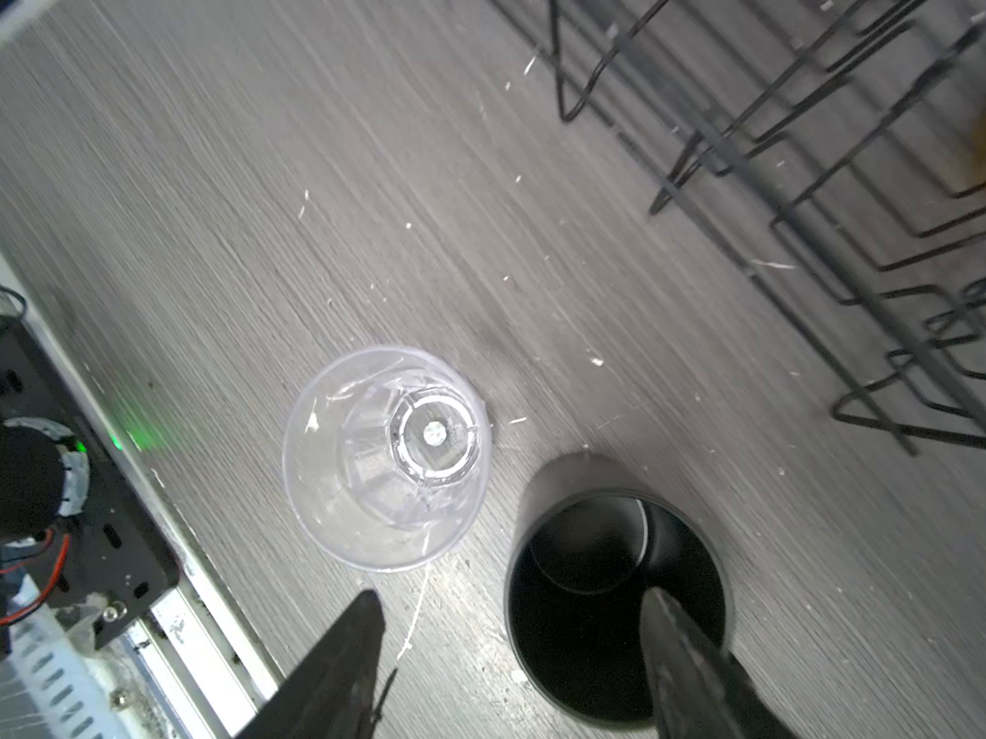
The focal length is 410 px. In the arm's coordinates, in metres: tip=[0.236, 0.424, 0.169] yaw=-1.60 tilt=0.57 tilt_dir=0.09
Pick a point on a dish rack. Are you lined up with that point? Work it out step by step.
Dish rack: pixel (793, 114)
Going straight down, the gripper lands at: (547, 494)
Gap right in the picture ≈ 0.139 m
Gap up in the picture ≈ 0.203 m
Picture right, in the arm's axes = (cos(yaw), sin(yaw)) = (cos(-1.60), sin(-1.60)) = (-0.029, -1.000)
Picture up, in the arm's axes = (-sin(yaw), cos(yaw)) = (1.000, -0.029)
Move = gap right × picture right + gap up × picture up = 0.139 × (-0.029, -1.000) + 0.203 × (1.000, -0.029) = (0.199, -0.145) m
New position = tip + move = (0.236, 0.424) + (0.199, -0.145) = (0.435, 0.279) m
Distance to move = √(0.199² + (-0.145)²) = 0.246 m
Lined up (within 0.02 m)? 0.246 ≥ 0.02, so no
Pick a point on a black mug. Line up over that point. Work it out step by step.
Black mug: pixel (604, 540)
Going straight down, the gripper lands at: (547, 494)
Gap right in the picture ≈ 0.032 m
Gap up in the picture ≈ -0.023 m
Picture right, in the arm's axes = (cos(yaw), sin(yaw)) = (cos(-1.60), sin(-1.60)) = (-0.029, -1.000)
Picture up, in the arm's axes = (-sin(yaw), cos(yaw)) = (1.000, -0.029)
Move = gap right × picture right + gap up × picture up = 0.032 × (-0.029, -1.000) + (-0.023) × (1.000, -0.029) = (-0.024, -0.031) m
New position = tip + move = (0.236, 0.424) + (-0.024, -0.031) = (0.212, 0.393) m
Distance to move = √((-0.024)² + (-0.031)²) = 0.039 m
Lined up already (within 0.02 m)? 0.039 ≥ 0.02, so no
